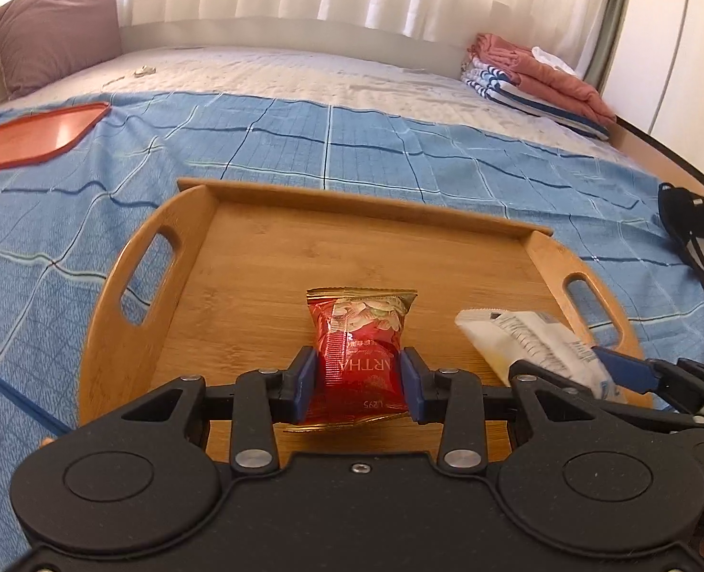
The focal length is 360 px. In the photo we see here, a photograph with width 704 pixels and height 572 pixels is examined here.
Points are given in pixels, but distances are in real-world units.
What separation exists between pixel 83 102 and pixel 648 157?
163.2 centimetres

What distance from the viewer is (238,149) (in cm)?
39.2

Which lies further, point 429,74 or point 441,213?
point 429,74

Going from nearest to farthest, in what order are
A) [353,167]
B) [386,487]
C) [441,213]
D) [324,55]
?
[386,487] < [441,213] < [353,167] < [324,55]

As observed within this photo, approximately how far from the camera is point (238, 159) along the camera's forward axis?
0.37 meters

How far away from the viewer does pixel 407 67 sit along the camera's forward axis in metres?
1.25

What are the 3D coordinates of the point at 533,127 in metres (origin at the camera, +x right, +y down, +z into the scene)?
(0.525, -0.454, 0.866)

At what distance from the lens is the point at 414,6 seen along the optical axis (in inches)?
41.44

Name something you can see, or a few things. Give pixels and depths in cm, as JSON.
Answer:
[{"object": "wooden tray", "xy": [267, 254], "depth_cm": 25.4}, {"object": "red packet", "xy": [360, 349], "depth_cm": 15.9}]

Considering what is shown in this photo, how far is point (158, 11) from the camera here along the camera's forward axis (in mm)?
983

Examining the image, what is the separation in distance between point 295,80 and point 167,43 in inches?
34.98

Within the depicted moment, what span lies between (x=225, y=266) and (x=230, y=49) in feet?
4.16

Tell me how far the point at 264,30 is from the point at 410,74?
2.038 feet

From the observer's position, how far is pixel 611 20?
937mm

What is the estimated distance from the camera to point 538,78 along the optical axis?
945 millimetres

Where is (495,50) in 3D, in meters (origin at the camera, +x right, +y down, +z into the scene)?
(0.545, -0.892, 1.065)

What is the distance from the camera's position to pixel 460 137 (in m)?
0.57

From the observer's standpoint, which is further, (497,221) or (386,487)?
(497,221)
